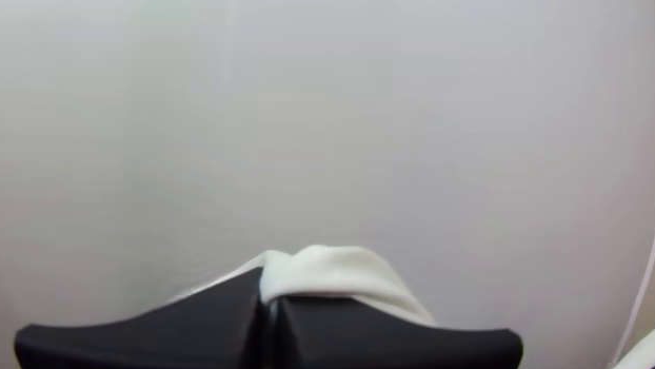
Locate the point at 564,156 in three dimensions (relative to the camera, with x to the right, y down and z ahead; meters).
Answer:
(0.503, -0.055, 0.642)

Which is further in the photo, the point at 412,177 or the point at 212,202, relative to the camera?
the point at 412,177

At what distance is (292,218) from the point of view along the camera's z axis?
0.543 metres

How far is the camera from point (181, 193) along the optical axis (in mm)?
495

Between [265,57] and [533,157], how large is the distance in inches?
20.48

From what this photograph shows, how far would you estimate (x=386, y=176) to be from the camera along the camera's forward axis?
56.5 cm

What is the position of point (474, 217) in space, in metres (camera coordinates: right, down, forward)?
(0.267, 0.059, 0.618)

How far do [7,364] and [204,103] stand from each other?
688 millimetres

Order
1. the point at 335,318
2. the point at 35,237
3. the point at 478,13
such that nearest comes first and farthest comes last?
the point at 335,318
the point at 35,237
the point at 478,13

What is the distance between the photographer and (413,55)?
52.8 cm

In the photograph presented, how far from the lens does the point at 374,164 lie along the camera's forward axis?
55.6 cm

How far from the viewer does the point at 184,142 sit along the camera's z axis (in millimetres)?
482

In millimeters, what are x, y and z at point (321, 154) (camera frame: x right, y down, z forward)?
(-8, -44, 533)

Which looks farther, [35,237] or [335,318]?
[35,237]

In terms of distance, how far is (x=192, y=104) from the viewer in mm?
473

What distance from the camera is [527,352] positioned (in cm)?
74.5

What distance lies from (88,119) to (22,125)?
0.125 meters

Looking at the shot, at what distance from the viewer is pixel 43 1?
37.8cm

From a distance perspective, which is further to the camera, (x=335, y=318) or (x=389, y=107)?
(x=389, y=107)

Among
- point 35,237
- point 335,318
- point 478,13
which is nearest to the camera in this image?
point 335,318

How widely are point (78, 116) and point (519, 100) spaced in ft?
2.406

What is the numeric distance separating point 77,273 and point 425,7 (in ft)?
2.312

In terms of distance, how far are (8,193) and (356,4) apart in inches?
24.70
